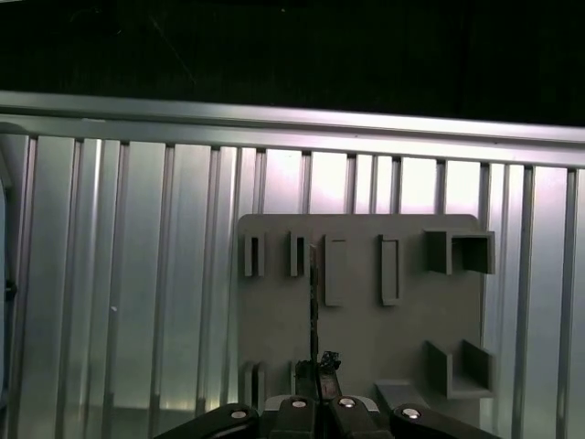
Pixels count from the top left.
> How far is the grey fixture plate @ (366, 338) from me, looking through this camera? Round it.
The grey fixture plate @ (366, 338) is at a depth of 12 inches.
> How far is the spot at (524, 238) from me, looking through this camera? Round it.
The spot at (524, 238) is at a depth of 13 inches.
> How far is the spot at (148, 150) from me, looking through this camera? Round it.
The spot at (148, 150) is at a depth of 12 inches.
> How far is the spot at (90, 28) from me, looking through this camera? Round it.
The spot at (90, 28) is at a depth of 44 inches.
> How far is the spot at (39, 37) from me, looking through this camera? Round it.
The spot at (39, 37) is at a depth of 44 inches.
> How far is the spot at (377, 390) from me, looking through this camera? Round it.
The spot at (377, 390) is at a depth of 12 inches.
